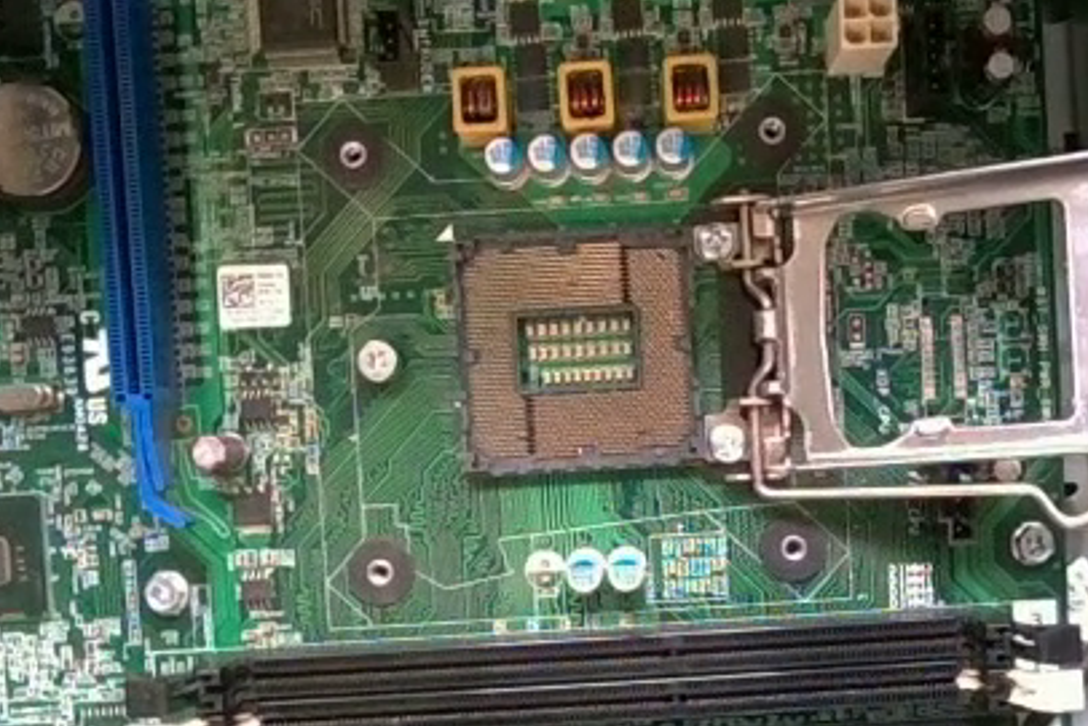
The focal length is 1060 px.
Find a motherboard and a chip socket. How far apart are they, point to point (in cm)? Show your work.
Motherboard: pixel (288, 539), depth: about 19.2 cm
Chip socket: pixel (580, 373), depth: about 19.0 cm
Difference across the image: about 6.1 cm
Depth difference = 19.2 - 19.0 = 0.2 cm
Straight-line distance = sqrt(difference across the image^2 + depth difference^2) = sqrt(6.1^2 + 0.2^2) = 6.1 cm
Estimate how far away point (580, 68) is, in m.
0.183
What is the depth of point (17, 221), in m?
0.190
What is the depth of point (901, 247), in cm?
19.0
